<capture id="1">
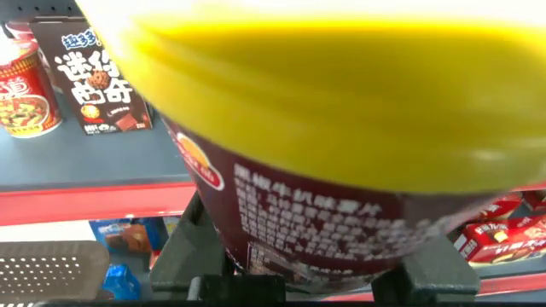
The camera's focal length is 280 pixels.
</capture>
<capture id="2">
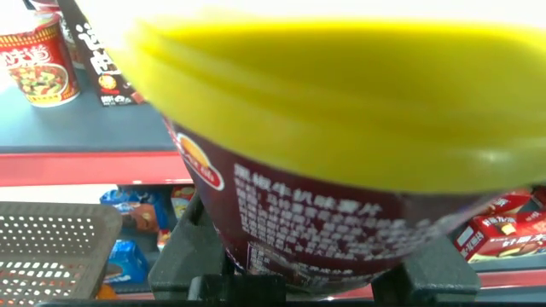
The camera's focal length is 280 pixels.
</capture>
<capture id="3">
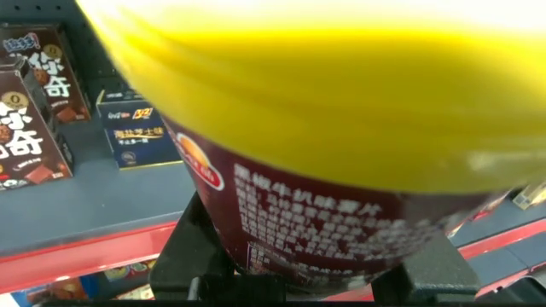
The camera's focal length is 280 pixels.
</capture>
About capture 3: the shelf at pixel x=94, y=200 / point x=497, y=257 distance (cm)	113.3
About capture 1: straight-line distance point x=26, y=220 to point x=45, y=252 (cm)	4.4
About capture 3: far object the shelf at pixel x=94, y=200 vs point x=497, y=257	point x=497, y=257
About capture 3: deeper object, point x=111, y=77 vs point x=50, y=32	point x=111, y=77
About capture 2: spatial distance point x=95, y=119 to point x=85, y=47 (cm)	8.8
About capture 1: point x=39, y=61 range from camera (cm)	33.9
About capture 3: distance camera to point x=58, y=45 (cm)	38.2
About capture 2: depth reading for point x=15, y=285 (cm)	34.3
